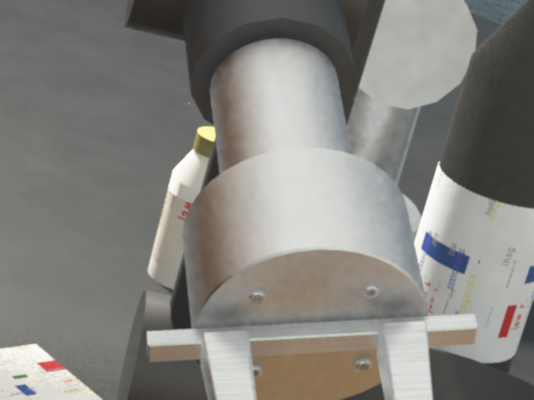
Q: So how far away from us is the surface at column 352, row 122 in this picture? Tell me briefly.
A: Roughly 1.61 m from the viewpoint.
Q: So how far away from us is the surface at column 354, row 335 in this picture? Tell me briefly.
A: Roughly 0.63 m from the viewpoint.
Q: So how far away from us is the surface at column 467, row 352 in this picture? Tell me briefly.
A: Roughly 1.42 m from the viewpoint.
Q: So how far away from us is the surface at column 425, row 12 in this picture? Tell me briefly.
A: Roughly 1.56 m from the viewpoint.
